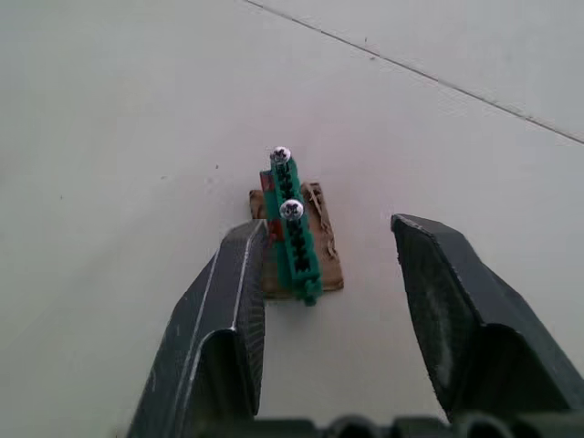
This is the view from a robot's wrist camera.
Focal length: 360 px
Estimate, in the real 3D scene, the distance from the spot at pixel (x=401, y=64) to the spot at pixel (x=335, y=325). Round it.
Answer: Estimated: 0.14 meters.
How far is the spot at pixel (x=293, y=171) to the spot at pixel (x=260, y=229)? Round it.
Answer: 0.04 meters or so.
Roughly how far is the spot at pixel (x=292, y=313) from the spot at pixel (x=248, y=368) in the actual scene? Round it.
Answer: Around 0.05 meters, point to point.
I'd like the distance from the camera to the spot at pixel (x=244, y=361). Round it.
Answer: I'd say 0.06 meters.
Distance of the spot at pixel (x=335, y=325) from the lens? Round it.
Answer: About 0.11 meters from the camera.
